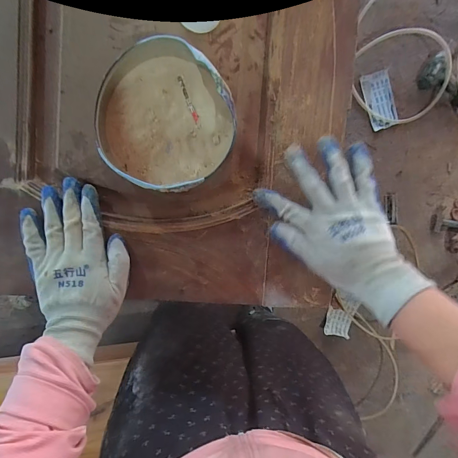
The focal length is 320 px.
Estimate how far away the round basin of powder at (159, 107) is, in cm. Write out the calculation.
Endpoints: (165, 34), (165, 192)
Physical span ≈ 17.6 cm
Span in the image = 192 − 34 = 158 px
Distance = focal length × physical span ÷ span in the image = 320 × 17.6 ÷ 158 = 35.6 cm
